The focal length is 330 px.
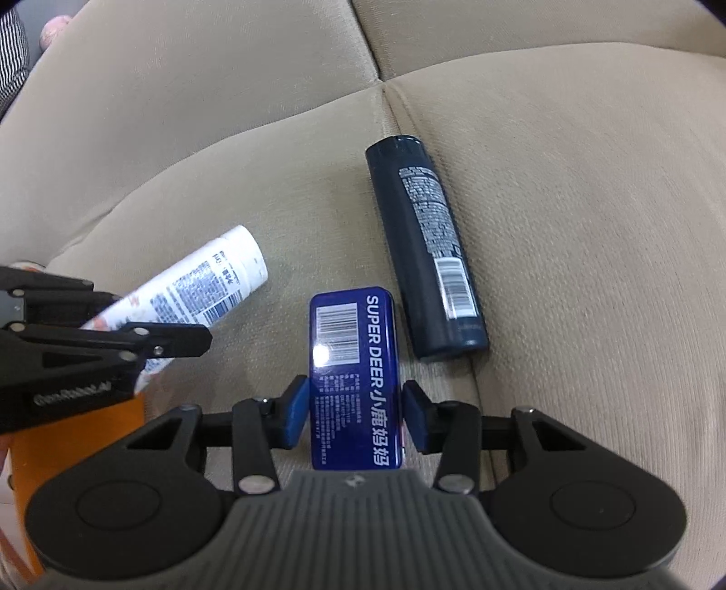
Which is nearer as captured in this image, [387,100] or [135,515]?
[135,515]

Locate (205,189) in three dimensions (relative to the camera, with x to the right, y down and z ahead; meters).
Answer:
(-0.160, -0.125, 0.324)

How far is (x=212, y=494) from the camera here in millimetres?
52

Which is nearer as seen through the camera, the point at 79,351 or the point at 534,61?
the point at 79,351

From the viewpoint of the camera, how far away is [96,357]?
109mm

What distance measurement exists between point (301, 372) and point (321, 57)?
0.311 meters

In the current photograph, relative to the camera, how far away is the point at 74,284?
0.151 meters

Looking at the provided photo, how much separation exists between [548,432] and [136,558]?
0.309 ft

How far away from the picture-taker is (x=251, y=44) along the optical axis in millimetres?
266

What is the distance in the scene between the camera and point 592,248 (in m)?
0.170

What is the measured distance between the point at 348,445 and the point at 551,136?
0.824ft

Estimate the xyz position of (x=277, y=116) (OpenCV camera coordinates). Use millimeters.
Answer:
(-89, -215, 337)

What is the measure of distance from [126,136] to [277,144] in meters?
0.224

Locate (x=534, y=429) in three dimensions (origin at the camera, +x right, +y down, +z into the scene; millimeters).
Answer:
(45, 31, 74)

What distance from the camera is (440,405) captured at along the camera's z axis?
0.326 feet

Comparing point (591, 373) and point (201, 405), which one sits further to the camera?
point (201, 405)

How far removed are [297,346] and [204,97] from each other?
0.309 metres

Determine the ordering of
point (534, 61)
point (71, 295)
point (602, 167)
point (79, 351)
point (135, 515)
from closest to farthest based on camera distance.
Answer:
point (135, 515)
point (79, 351)
point (71, 295)
point (602, 167)
point (534, 61)

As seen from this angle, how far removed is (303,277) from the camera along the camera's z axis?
0.236 m

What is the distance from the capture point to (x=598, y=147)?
18.8cm

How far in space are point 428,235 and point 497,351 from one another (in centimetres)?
7.7

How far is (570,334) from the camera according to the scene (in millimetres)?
162

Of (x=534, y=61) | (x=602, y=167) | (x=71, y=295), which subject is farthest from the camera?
(x=534, y=61)
